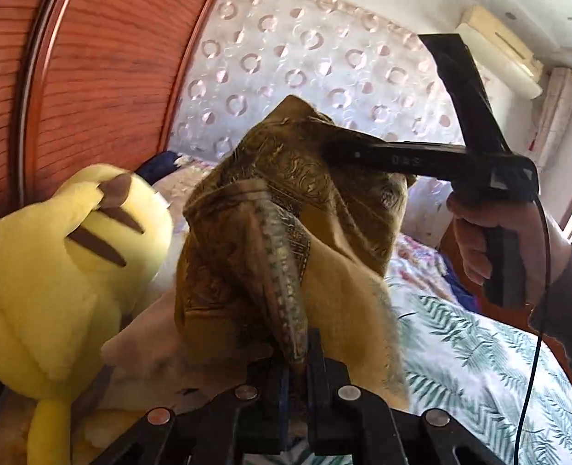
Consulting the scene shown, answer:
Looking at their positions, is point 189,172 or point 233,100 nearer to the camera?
point 189,172

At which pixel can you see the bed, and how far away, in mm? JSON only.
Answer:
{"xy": [490, 364], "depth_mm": 260}

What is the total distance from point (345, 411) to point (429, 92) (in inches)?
83.52

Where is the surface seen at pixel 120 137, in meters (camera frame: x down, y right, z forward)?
(-0.274, -0.453, 0.654)

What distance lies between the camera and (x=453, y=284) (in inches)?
42.58

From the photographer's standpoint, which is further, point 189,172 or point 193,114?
point 193,114

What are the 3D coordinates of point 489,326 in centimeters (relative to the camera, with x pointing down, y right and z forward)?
(13.4, 31.3, 33.7)

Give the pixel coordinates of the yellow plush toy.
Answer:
(63,254)

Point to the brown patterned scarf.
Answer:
[279, 217]

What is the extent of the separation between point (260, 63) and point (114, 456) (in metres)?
2.053

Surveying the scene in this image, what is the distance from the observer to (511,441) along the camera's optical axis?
0.524ft

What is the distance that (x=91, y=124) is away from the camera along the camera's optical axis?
0.508 metres

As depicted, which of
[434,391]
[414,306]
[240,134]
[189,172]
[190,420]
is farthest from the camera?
[240,134]

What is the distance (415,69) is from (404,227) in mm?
1195

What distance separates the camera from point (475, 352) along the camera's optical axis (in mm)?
276

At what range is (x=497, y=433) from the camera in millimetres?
168

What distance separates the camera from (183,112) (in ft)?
6.186

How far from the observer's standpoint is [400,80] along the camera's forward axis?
64.15 inches

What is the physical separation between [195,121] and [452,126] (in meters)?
1.852

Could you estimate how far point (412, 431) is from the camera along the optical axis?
0.185ft
